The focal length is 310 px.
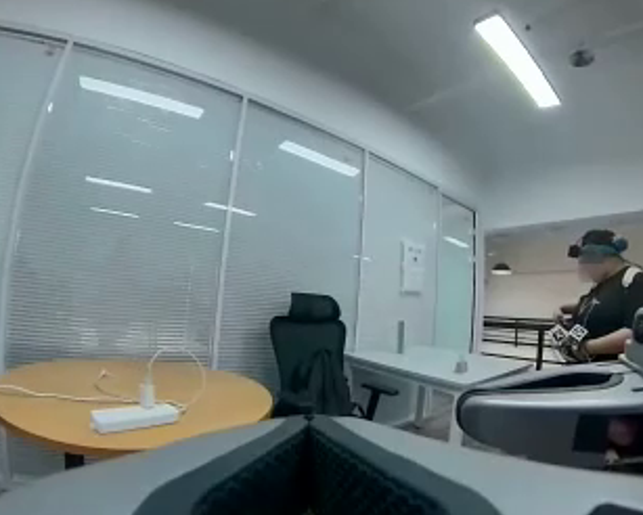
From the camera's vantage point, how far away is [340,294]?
2257mm

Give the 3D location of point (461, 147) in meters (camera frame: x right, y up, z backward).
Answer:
(1.761, 1.382, -3.697)

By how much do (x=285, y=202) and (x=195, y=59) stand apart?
1.089 metres

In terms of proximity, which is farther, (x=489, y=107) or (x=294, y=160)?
(x=489, y=107)

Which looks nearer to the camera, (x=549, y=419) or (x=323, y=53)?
(x=549, y=419)

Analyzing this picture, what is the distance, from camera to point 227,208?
5.854 ft

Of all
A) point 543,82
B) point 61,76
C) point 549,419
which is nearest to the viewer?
point 549,419

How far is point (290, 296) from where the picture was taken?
199.6cm

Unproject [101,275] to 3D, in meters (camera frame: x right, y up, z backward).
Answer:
(-1.072, -0.083, -1.347)

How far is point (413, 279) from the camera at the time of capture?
9.252ft

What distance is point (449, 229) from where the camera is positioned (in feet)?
10.875

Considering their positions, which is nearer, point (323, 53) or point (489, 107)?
point (323, 53)

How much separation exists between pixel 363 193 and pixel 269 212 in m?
0.882

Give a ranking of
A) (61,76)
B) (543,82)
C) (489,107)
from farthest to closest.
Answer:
(489,107)
(543,82)
(61,76)

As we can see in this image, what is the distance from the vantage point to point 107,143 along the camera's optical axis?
1394 mm

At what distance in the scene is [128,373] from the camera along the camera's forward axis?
1.114 meters

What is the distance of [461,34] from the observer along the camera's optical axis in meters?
2.409

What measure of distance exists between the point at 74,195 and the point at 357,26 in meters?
2.655

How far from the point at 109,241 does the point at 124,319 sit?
39.5cm

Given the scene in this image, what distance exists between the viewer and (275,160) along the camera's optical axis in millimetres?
2011

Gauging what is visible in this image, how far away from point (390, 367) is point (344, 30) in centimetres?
284.4

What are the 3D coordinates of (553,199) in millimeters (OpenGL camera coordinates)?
(2608, 655, -3101)

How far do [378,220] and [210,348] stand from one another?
1632mm
